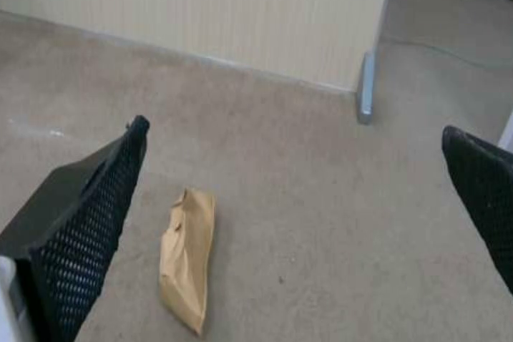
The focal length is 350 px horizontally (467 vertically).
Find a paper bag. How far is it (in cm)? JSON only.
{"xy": [187, 255], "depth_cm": 52.7}
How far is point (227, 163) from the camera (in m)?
0.775
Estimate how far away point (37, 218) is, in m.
0.077
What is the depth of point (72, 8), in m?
1.052
